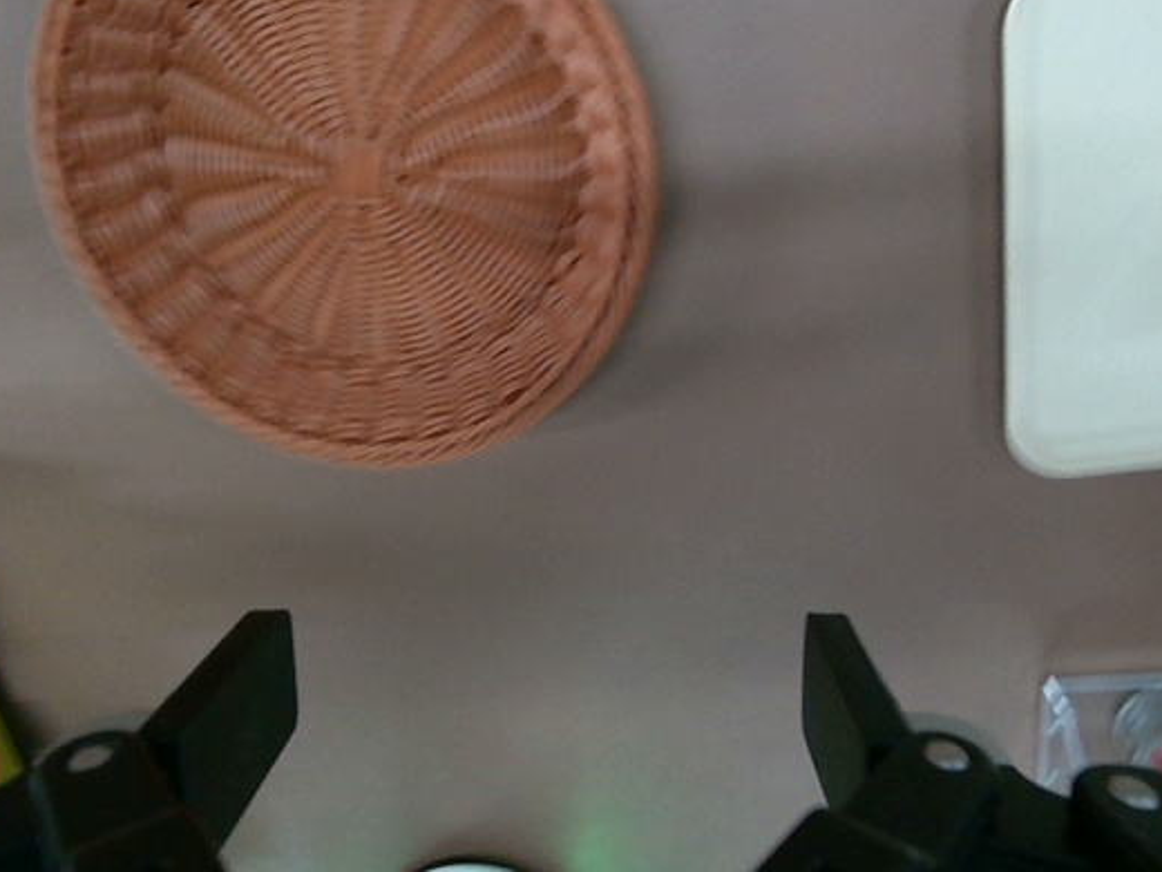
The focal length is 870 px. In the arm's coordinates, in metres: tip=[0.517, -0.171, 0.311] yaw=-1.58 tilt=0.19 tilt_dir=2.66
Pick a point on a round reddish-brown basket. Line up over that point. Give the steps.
Round reddish-brown basket: pixel (343, 133)
Going straight down, the gripper lands at: (638, 282)
Offset right in the image ≈ -0.149 m
Offset up in the image ≈ 0.063 m
Image right, in the arm's axes = (cos(yaw), sin(yaw)) = (cos(-1.58), sin(-1.58)) = (-0.009, -1.000)
Image up, in the arm's axes = (-sin(yaw), cos(yaw)) = (1.000, -0.009)
Move = offset right × image right + offset up × image up = -0.149 × (-0.009, -1.000) + 0.063 × (1.000, -0.009) = (0.064, 0.148) m
Goal = tip + move = (0.517, -0.171) + (0.064, 0.148) = (0.581, -0.023) m
Length of the move = √(0.064² + 0.148²) = 0.161 m
Lined up already (within 0.02 m)? 0.161 ≥ 0.02, so no
